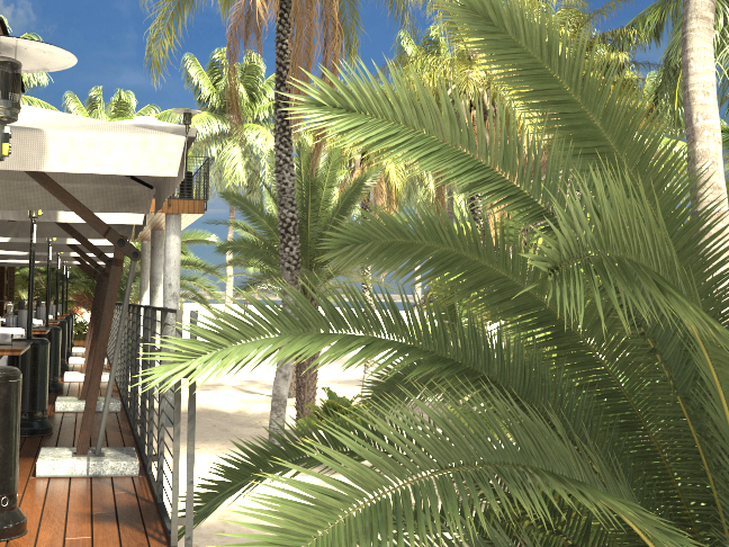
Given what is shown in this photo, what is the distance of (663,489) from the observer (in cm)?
443

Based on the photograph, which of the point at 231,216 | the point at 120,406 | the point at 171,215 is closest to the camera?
the point at 120,406

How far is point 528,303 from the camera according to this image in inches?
192

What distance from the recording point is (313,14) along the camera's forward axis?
1865cm

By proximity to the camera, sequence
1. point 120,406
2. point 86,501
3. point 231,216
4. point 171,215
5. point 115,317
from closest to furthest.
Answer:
1. point 86,501
2. point 120,406
3. point 115,317
4. point 171,215
5. point 231,216

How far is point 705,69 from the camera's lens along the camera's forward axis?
11122 mm

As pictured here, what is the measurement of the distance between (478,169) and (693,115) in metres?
8.07

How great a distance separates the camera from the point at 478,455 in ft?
10.4

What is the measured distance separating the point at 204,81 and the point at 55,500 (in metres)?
47.0

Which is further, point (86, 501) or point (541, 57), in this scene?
point (86, 501)

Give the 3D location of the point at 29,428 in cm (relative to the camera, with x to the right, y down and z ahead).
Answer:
(-249, 115, 734)

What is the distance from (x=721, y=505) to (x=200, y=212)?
18782mm

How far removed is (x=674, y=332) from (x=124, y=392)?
22.6ft

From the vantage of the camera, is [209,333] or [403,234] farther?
[403,234]

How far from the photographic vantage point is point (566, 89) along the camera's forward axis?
463 centimetres

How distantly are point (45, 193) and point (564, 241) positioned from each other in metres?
5.57

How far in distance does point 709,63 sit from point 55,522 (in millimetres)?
9064

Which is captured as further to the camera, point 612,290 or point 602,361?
point 602,361

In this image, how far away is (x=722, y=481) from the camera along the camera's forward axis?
3859 millimetres

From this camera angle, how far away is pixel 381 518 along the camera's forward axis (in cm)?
282

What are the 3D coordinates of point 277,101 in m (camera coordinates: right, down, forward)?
(-1.72, -3.40, 19.54)

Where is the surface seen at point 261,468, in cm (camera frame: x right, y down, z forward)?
(-50, 93, 482)

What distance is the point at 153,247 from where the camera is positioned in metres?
27.7
